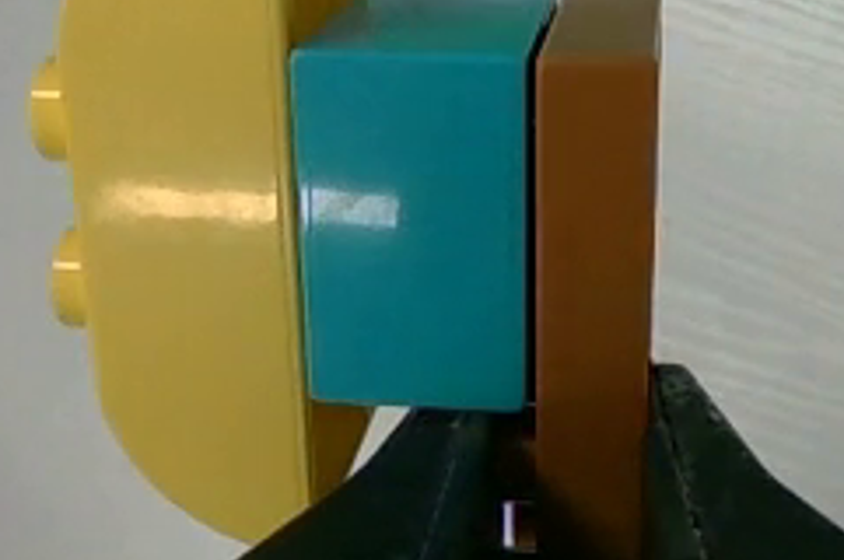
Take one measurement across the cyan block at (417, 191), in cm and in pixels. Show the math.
Physical size ≈ 1.8 cm
Edge pixels: (299, 186), (527, 197)
Size in the image = √((527 − 299)² + (197 − 186)²) = 228 px
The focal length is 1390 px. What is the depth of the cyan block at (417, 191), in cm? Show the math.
Distance = focal length × physical size / size in the image = 1390 × 1.8 / 228 = 11.0 cm
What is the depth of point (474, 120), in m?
0.109
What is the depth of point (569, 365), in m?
0.116
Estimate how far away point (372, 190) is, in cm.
11.2
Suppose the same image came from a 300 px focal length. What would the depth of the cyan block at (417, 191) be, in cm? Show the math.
Distance = focal length × physical size / size in the image = 300 × 1.8 / 228 = 2.4 cm
